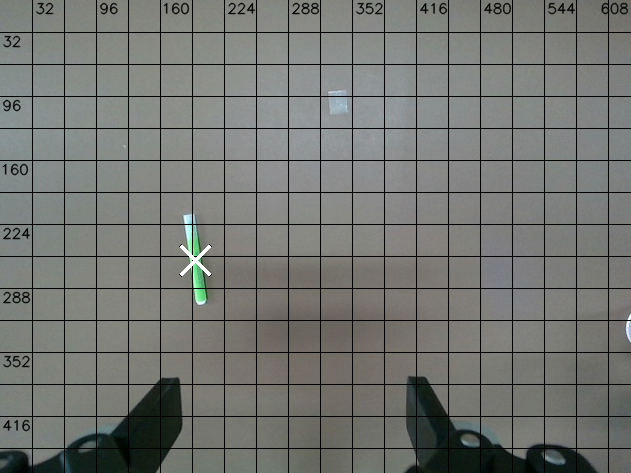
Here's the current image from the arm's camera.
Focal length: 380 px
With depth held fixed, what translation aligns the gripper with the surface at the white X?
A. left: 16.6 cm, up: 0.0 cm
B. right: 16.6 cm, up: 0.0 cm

A. left: 16.6 cm, up: 0.0 cm

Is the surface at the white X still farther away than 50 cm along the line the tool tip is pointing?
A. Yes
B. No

B. No

